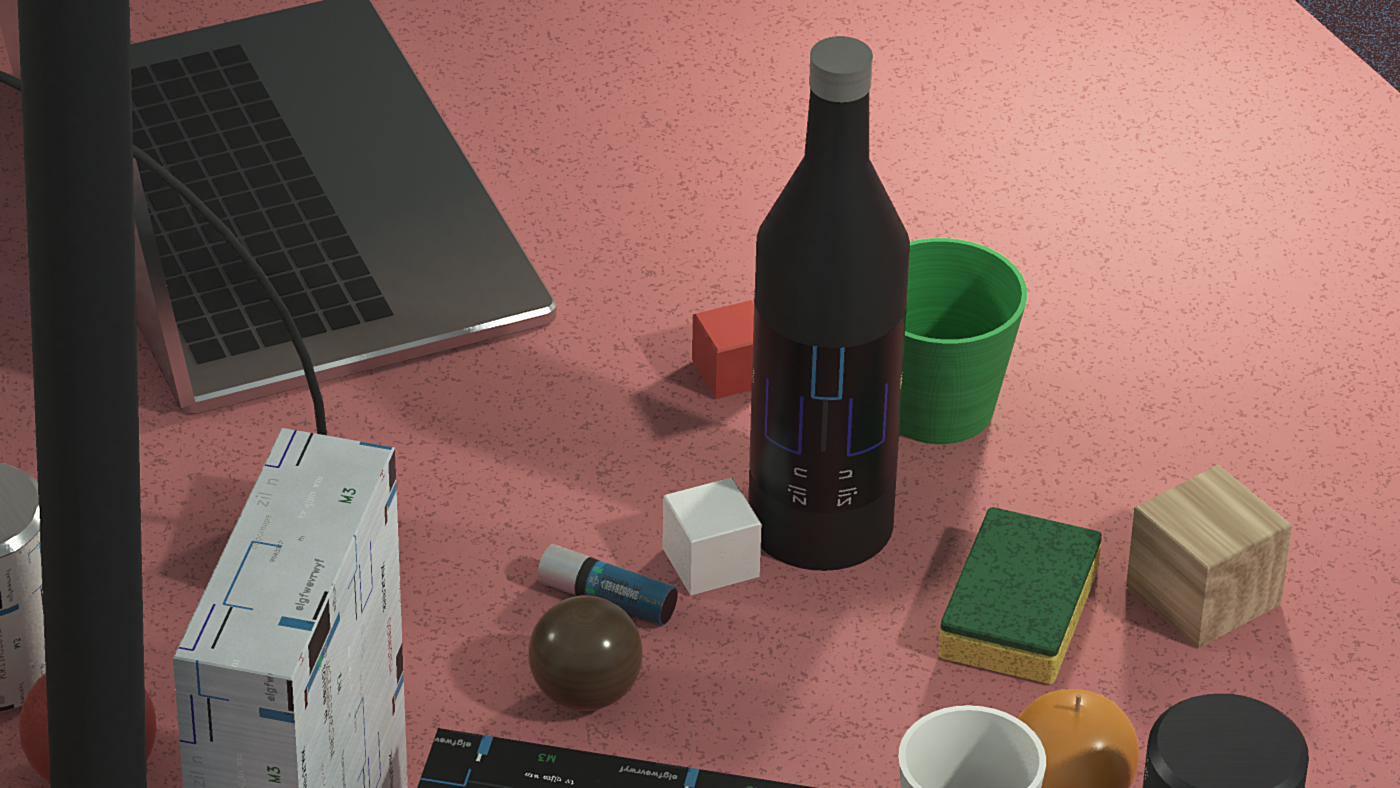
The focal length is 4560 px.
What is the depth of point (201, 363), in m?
2.439
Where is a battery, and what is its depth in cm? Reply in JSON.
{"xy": [607, 584], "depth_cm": 230.5}
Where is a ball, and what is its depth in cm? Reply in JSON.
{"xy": [585, 653], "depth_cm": 222.4}
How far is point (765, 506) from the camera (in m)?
2.332
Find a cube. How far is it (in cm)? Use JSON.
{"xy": [1208, 555], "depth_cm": 227.2}
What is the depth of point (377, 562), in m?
2.076
